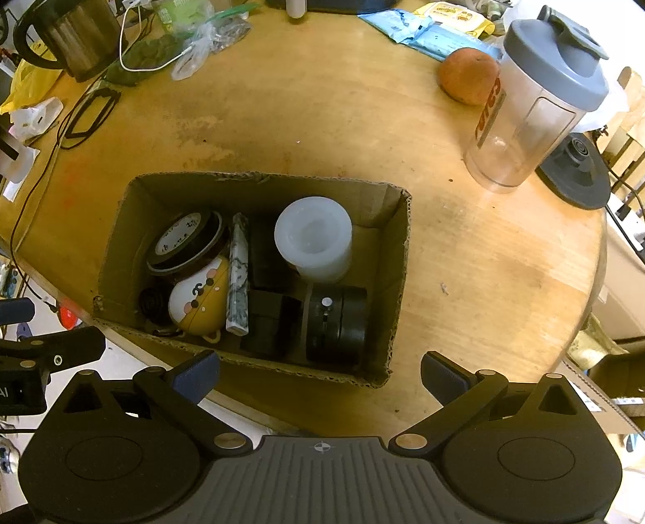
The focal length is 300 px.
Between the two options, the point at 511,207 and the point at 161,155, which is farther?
the point at 161,155

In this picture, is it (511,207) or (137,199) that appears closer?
(137,199)

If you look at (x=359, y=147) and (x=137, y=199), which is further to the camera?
(x=359, y=147)

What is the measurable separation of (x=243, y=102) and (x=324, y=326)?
30.5 cm

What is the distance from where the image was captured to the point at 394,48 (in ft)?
1.217

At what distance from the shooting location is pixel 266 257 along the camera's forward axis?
253 mm

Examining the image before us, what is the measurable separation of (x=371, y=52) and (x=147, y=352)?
0.471 m

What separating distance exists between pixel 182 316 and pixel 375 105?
0.305 m

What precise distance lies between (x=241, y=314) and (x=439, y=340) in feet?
0.540

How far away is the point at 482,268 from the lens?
0.263m

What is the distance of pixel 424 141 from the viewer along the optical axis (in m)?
0.310

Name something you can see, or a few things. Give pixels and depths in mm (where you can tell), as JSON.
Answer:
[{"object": "orange fruit", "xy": [469, 75], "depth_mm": 283}, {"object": "clear shaker bottle", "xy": [535, 103]}, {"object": "black cylinder", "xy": [336, 322], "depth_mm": 193}, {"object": "cardboard box", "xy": [402, 256], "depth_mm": 195}, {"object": "yellow egg-shaped toy", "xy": [198, 302], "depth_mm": 222}, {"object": "marbled stick", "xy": [239, 276], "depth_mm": 231}]

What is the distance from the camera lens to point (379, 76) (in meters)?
0.349

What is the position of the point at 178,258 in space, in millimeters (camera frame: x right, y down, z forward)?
(-112, -3, 223)

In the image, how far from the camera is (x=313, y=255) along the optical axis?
0.207m

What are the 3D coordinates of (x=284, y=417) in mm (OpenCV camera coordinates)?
(-32, 129, 233)

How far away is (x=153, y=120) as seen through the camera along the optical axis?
35.3 centimetres

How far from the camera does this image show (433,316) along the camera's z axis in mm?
252
